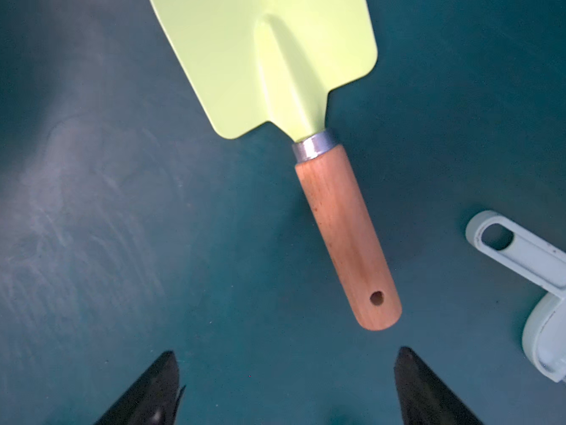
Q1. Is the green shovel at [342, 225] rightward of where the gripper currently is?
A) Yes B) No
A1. A

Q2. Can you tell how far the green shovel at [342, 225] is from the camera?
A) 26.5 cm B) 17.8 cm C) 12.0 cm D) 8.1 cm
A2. C

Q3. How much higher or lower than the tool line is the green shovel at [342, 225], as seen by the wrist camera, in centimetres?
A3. 1.9 cm up

